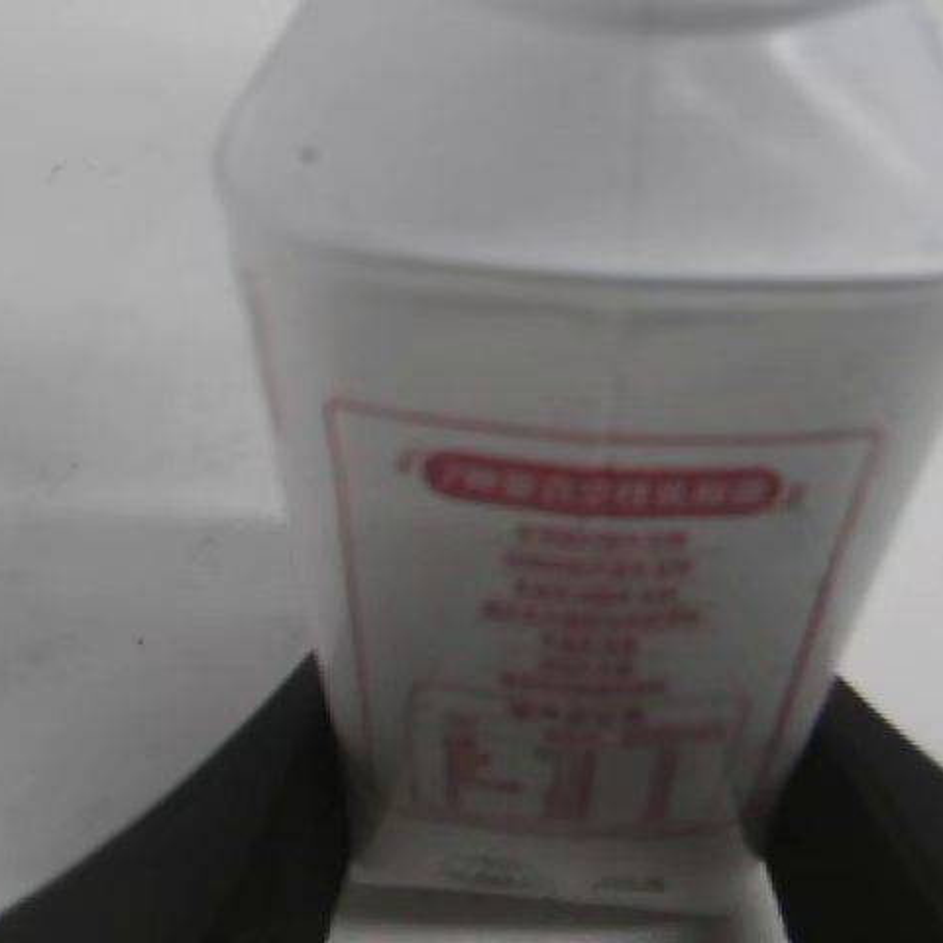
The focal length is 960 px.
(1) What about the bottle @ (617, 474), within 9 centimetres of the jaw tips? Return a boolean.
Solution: True
